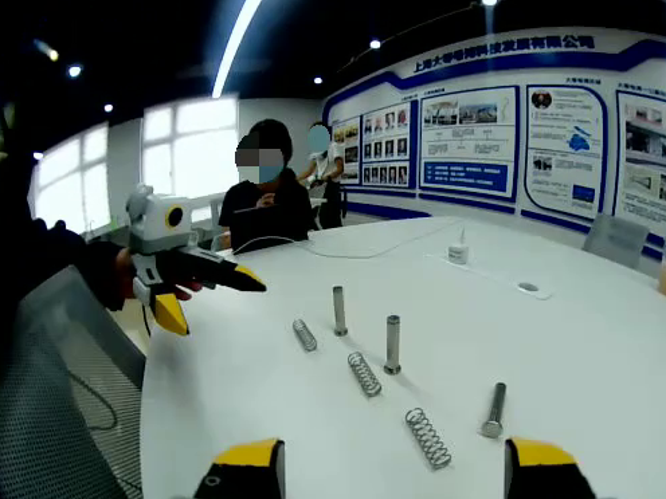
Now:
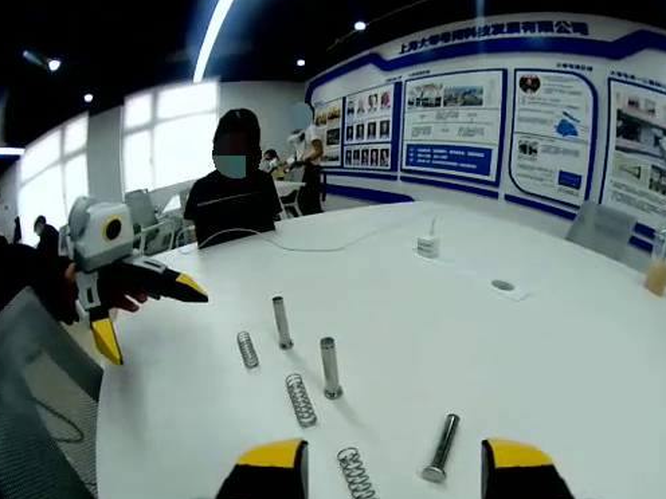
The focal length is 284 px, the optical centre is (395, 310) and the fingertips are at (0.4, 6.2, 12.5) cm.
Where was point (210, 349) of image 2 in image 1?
[264, 336]
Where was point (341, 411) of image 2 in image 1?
[401, 383]
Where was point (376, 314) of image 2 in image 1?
[420, 308]
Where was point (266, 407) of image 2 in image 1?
[328, 383]
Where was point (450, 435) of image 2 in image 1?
[501, 398]
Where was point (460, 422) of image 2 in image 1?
[506, 390]
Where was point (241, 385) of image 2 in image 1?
[299, 366]
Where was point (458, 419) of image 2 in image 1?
[505, 387]
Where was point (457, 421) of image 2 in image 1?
[504, 388]
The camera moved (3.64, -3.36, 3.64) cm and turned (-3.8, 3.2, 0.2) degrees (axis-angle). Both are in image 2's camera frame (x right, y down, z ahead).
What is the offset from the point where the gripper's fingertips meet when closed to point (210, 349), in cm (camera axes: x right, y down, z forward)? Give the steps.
Match in image 1: (264, 336)
Lens distortion: too large to triangulate
Estimated depth ≈ 27.4 cm
Right of the camera ≈ -21.4 cm
Down from the camera ≈ 4.5 cm
Offset = (right, down, depth) - fingertips = (-21.4, 4.5, 27.4) - (0.4, 6.2, 12.5) = (-21.8, -1.7, 14.9) cm
Is that point where the fingertips would close? no
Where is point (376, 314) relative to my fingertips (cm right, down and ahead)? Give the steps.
Match in image 1: (420, 308)
Lens distortion: small
Without the rotation = (420, 308) rotated by (3.8, -3.2, -0.2) degrees = (404, 289)
Disparity in x = 404 - 376 = 28 px
Pixels from centre = 404 - 395 = 9 px
Depth = (focal length × move right - pixels from centre × move ahead) / disparity = (284 × 3.64 - 9 × 3.64) / 28 = (1033.76 - 32.76) / 28 = 1001 / 28 = 35.8 cm
Right of the camera = (x - centre x) × depth / focal length = (376 - 395) × 35.8 / 284 = -2.4 cm
Down from the camera = (y - centre y) × depth / focal length = (314 - 310) × 35.8 / 284 = 0.5 cm
Offset = (right, down, depth) - fingertips = (-2.4, 0.5, 35.8) - (0.4, 6.2, 12.5) = (-2.8, -5.7, 23.3) cm
Is that point where the fingertips would close? no
